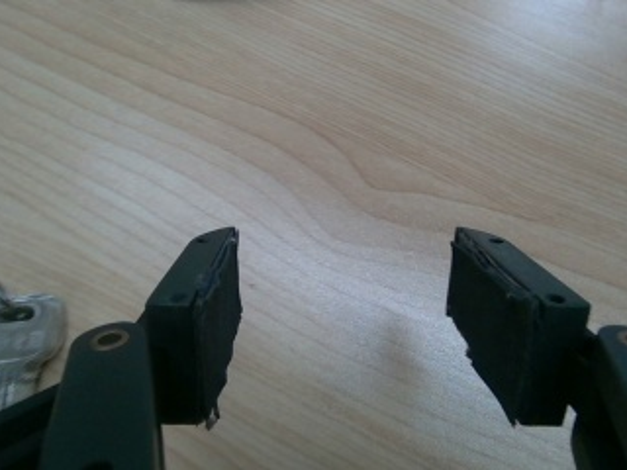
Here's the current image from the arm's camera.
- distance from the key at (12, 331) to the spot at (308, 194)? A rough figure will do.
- 11cm
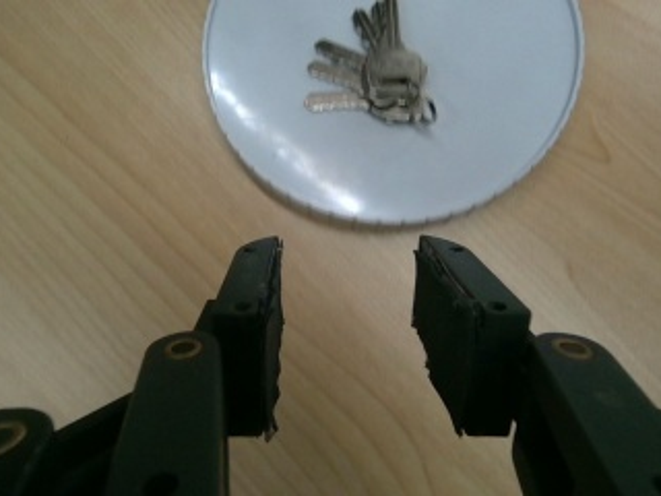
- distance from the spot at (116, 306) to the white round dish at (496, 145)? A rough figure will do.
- 18cm
